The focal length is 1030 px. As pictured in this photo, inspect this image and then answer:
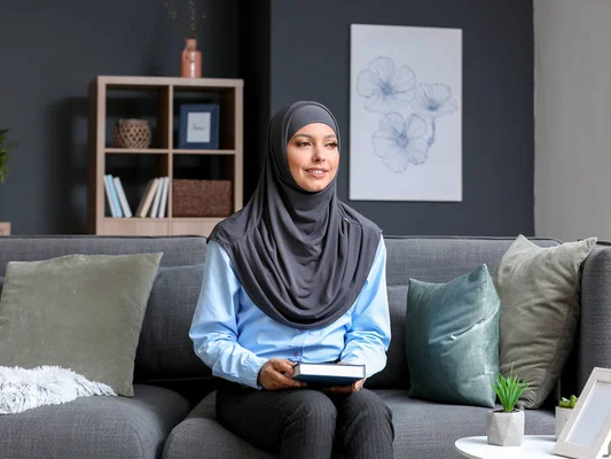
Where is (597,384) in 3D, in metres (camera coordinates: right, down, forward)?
(0.62, 0.33, 2.16)

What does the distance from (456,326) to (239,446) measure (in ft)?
2.40

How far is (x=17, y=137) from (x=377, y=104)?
2.14 meters

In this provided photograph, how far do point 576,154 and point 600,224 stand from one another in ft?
1.53

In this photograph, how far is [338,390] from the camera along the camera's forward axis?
2.47 meters

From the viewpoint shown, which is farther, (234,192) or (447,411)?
(234,192)

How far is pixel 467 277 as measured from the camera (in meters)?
2.90

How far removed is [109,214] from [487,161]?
2.27 metres

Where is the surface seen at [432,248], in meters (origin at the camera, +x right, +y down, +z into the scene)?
(0.40, 0.06, 3.24)

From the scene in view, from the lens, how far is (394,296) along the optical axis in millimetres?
3136

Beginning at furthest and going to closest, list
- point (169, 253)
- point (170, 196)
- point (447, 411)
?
point (170, 196) → point (169, 253) → point (447, 411)

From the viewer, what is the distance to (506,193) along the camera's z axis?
5895mm

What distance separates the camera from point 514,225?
5.90 meters

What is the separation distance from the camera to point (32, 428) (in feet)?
8.36

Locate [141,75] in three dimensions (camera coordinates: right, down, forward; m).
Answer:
(-0.98, -0.92, 6.12)

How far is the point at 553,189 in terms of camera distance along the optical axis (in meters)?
5.66

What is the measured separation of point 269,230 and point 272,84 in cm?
303

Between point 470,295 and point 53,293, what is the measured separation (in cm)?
121

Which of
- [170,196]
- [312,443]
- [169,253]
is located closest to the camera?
[312,443]

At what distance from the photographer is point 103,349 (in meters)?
2.92

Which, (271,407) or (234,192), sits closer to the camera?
(271,407)

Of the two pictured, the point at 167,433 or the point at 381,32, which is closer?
the point at 167,433

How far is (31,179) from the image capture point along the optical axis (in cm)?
608
